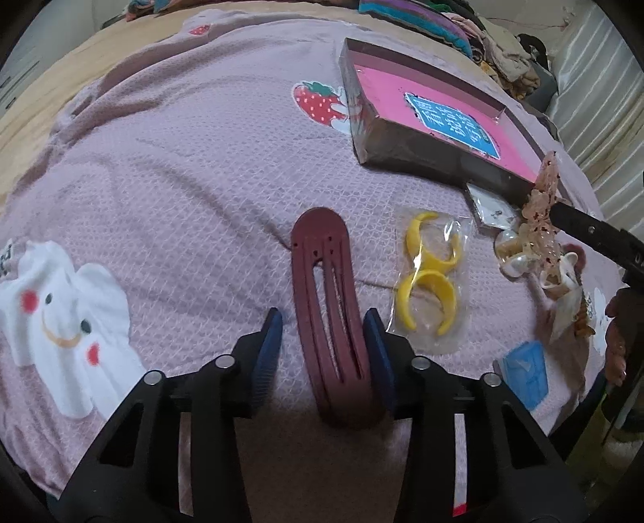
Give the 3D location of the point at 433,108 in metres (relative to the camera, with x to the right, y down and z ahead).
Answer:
(0.135, -0.180, 0.238)

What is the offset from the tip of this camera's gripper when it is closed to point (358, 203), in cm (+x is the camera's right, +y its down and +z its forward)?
(2.2, -6.6, 1.1)

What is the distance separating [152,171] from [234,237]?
0.074m

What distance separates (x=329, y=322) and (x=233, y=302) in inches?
1.69

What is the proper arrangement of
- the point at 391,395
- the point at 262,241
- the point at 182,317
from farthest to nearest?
the point at 262,241 → the point at 182,317 → the point at 391,395

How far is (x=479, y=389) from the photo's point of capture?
0.062 m

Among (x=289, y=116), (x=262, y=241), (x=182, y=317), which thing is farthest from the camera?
(x=289, y=116)

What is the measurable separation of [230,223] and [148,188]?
0.193ft

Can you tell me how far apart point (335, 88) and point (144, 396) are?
27.1cm

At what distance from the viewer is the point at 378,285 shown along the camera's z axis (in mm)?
123

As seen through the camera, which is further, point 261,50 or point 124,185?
point 261,50

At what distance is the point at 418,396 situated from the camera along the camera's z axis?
64 millimetres

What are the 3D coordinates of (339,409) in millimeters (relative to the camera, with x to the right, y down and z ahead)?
(8, 64, 89)

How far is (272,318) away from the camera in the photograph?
0.100 m

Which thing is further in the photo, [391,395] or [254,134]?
[254,134]

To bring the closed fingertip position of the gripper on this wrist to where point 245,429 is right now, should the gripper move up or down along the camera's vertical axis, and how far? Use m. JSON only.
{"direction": "down", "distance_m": 0.038}

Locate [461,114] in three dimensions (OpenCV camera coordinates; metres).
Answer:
(0.191, -0.195, 0.258)

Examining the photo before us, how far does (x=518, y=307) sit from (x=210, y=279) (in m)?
0.202

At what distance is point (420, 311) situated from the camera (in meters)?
0.121

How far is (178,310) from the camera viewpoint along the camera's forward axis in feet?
0.313

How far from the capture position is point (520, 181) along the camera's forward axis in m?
0.161

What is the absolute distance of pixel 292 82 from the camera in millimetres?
191

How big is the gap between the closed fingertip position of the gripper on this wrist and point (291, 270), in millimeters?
35

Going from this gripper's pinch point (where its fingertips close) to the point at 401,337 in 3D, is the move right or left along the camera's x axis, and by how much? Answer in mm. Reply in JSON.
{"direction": "right", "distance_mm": 32}

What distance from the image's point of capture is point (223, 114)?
0.514 ft

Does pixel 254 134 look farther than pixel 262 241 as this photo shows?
Yes
